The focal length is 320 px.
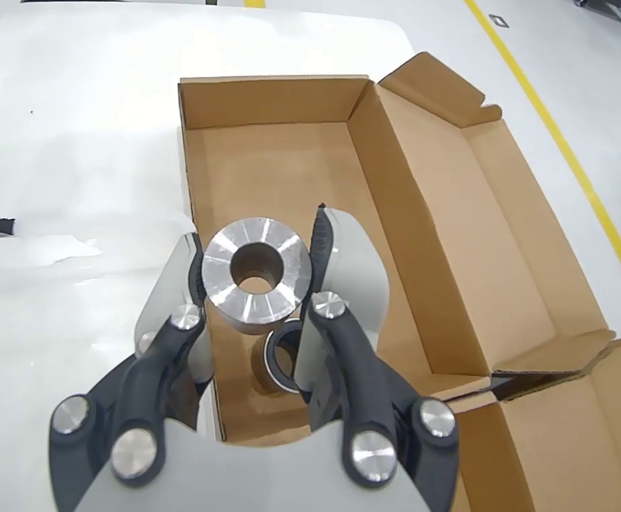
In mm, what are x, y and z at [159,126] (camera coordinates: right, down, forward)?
(-171, -147, 333)

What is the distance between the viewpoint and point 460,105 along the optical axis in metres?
0.427

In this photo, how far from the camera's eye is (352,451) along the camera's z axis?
6.0 centimetres

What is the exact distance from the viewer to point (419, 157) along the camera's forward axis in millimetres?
335

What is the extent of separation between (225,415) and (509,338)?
25.8 cm

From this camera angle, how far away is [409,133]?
0.346 m

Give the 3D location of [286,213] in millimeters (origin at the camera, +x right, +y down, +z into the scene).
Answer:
(-27, -45, 336)

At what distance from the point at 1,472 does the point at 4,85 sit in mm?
391

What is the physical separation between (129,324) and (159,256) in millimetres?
64

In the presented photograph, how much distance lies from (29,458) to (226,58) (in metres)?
0.464

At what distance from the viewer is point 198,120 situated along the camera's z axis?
1.084 ft

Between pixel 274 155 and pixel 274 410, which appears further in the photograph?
pixel 274 155

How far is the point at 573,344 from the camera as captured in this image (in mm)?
340

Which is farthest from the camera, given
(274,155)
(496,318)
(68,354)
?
(274,155)

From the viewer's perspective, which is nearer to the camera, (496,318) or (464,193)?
(496,318)

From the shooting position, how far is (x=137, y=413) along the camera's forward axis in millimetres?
62

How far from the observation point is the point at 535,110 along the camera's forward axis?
5.223ft
